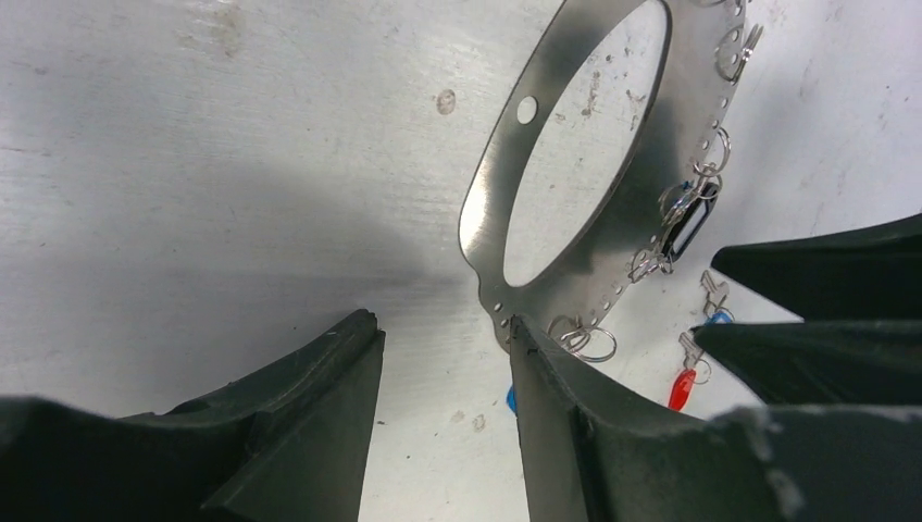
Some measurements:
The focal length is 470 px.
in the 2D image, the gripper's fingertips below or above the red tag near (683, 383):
above
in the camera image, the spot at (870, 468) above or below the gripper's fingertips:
below
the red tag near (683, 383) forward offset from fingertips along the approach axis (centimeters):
7.3
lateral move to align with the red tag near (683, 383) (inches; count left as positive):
-6.7
